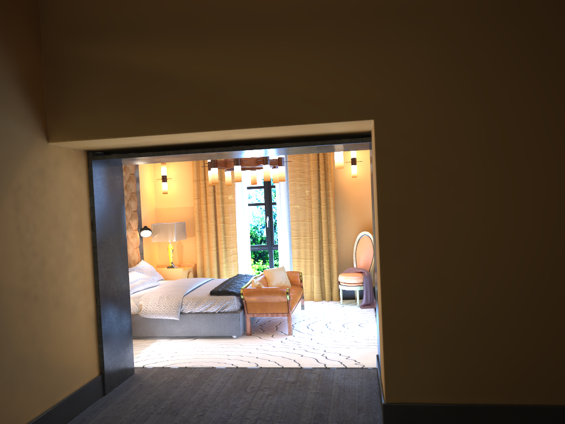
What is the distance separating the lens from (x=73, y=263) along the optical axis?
4.06 metres

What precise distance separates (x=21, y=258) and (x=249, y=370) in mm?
2439

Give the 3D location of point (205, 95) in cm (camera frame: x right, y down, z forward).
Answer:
(-56, -93, 359)

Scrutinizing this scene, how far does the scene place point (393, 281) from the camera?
11.3ft

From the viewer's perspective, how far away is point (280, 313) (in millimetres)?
6121

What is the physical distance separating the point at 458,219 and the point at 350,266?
16.3 ft

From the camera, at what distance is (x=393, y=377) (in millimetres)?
3469

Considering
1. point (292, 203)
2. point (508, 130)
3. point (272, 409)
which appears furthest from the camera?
point (292, 203)

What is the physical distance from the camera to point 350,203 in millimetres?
8221

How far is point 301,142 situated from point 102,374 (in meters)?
2.71

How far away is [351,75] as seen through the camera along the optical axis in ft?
11.2

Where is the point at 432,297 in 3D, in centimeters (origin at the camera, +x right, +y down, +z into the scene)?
(104, 53, 341)

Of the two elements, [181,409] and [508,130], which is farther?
[181,409]

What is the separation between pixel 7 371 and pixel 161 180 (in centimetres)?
550

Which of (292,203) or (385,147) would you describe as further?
(292,203)

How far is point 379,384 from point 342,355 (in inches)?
53.6

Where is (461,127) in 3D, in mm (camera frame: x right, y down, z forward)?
(1219, -647, 3330)

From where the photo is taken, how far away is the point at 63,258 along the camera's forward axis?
12.9ft

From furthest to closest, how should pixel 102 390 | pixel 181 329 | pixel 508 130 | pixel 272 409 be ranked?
1. pixel 181 329
2. pixel 102 390
3. pixel 272 409
4. pixel 508 130

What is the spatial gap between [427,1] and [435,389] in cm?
268

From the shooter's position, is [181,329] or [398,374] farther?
[181,329]

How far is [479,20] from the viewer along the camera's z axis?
329cm

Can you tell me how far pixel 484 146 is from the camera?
3314 millimetres
